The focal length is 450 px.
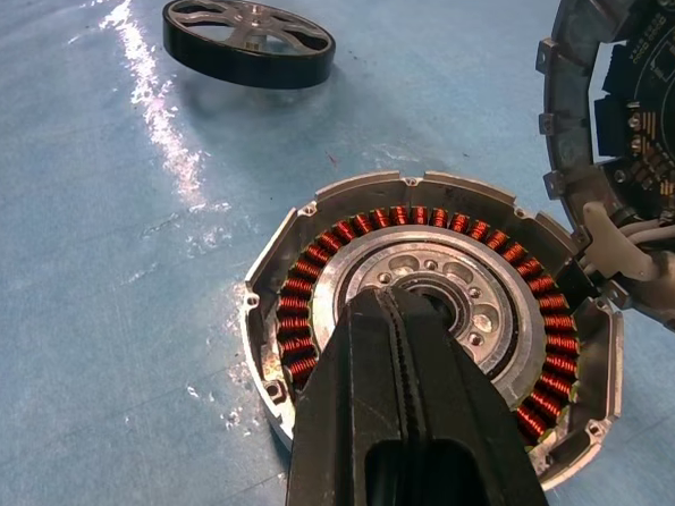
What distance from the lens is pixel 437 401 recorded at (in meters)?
0.07

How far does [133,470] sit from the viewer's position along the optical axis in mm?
121

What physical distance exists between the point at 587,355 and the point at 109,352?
0.457 ft

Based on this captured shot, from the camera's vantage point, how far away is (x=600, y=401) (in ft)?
0.34

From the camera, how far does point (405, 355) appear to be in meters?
0.07

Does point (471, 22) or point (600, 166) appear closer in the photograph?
point (600, 166)

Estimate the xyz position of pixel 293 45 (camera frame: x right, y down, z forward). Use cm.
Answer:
(-2.1, -9.8, 21.1)

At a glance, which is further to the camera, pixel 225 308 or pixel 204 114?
pixel 204 114

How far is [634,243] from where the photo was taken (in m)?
0.10

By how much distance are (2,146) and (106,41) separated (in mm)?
99

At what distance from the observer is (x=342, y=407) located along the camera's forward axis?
6.6 centimetres

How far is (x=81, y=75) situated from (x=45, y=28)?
6.9cm

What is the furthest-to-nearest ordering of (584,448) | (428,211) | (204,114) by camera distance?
(204,114), (428,211), (584,448)

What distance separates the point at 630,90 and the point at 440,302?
68 mm

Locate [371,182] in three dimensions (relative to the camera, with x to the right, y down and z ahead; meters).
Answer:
(0.011, -0.023, 0.142)

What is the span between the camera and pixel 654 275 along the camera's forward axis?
102 millimetres

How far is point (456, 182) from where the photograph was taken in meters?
0.14

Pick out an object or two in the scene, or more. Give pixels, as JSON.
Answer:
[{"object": "motor housing", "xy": [427, 300]}]
